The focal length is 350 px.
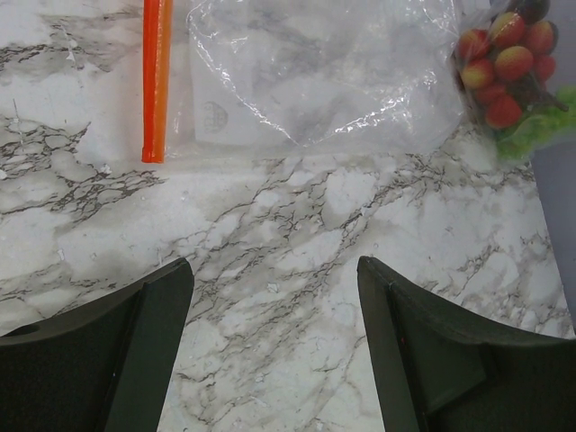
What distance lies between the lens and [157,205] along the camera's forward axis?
0.243 meters

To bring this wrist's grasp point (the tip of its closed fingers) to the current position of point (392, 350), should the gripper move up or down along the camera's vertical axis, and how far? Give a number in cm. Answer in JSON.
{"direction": "down", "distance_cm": 1.9}

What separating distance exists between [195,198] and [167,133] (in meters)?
0.050

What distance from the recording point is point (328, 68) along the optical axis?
34.3 centimetres

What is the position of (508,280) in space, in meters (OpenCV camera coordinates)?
(0.294, 0.080, 0.473)

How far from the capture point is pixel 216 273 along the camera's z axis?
0.851 feet

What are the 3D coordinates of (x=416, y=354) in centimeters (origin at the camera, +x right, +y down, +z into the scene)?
(3.0, 3.2, 8.4)

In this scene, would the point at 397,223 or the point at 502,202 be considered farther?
the point at 502,202

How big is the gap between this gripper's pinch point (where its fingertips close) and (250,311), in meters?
0.134

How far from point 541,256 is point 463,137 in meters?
0.239

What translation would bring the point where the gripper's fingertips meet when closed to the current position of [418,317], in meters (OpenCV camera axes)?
(0.037, 0.004, -0.066)

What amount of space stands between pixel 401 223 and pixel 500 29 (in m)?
0.270

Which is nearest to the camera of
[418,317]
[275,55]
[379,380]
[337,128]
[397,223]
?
[418,317]

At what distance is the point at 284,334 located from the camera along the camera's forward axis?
283 millimetres

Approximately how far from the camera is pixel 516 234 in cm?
49.7

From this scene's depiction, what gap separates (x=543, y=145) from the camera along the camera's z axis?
17.36 inches

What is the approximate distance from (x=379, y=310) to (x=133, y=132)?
20.5cm

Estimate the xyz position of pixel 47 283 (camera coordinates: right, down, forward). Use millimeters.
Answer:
(-143, 36, 205)

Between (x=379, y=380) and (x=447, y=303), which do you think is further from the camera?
(x=379, y=380)

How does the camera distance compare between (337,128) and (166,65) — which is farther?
(337,128)

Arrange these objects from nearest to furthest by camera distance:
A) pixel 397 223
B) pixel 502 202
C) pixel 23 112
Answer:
pixel 23 112 → pixel 397 223 → pixel 502 202

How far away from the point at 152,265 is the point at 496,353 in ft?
0.731

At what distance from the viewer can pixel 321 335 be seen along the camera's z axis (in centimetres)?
30.2

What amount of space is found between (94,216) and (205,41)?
0.159 m

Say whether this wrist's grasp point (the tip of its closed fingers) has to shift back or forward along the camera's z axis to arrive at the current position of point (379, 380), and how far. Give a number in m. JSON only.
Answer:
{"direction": "back", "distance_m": 0.031}

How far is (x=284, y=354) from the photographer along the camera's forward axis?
0.922 ft

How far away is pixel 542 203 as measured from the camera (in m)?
0.566
